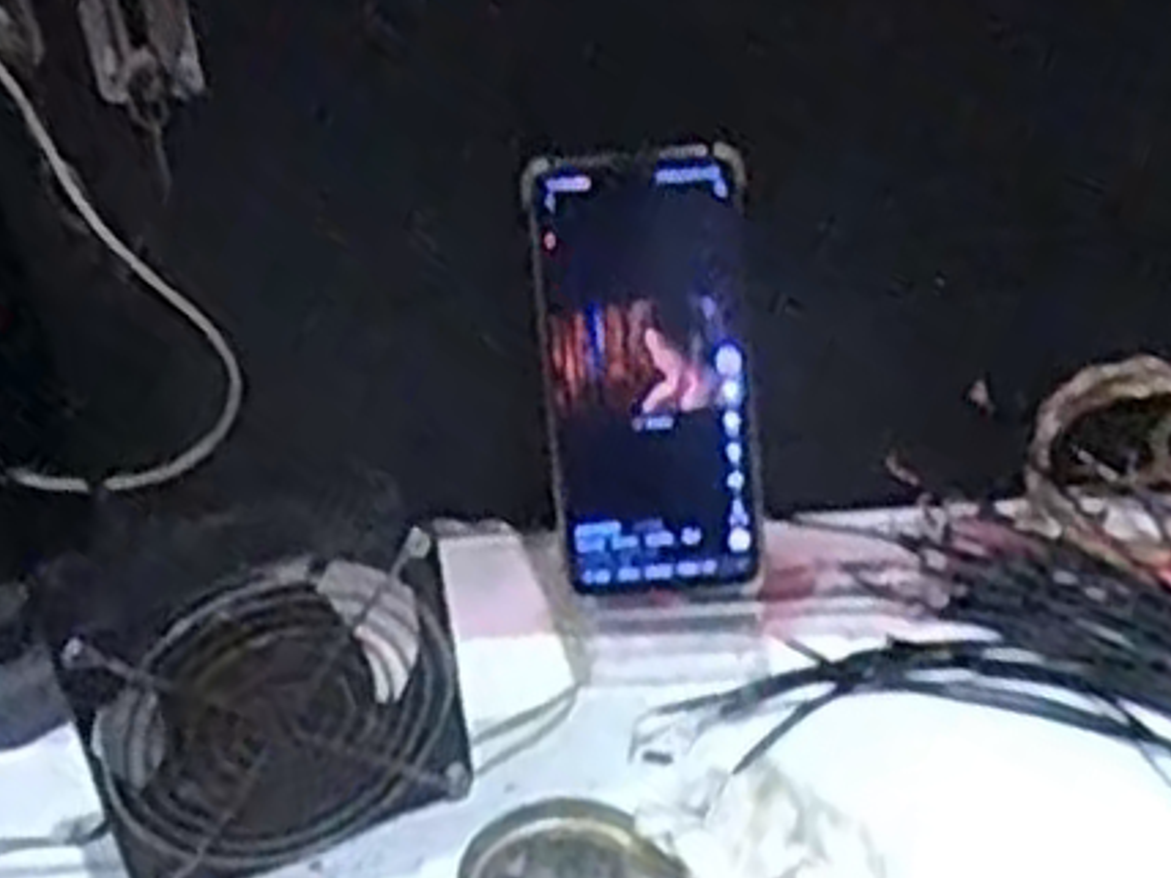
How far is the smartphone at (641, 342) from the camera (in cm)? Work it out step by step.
Edges: (624, 152), (646, 592)
Physical span across the view ≈ 16.5 cm
Apparent span = √((646 − 624)² + (592 − 152)²) = 441 px
Focal length ≈ 1740 px
Distance = focal length × physical span / apparent span = 1740 × 16.5 / 441 = 65.1 cm
